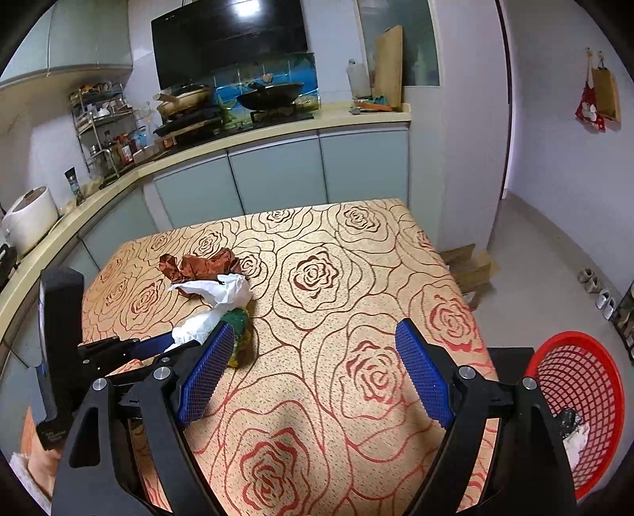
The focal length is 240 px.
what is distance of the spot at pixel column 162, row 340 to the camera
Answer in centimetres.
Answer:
About 19.6 centimetres
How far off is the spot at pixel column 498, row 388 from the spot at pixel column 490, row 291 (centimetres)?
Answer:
About 125.3 centimetres
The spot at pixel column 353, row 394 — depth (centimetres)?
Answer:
About 17.4 centimetres
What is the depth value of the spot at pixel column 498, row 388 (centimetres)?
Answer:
About 6.2 centimetres
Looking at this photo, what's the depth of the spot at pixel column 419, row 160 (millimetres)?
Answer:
About 857 millimetres
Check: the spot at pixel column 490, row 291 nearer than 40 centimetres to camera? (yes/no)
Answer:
No
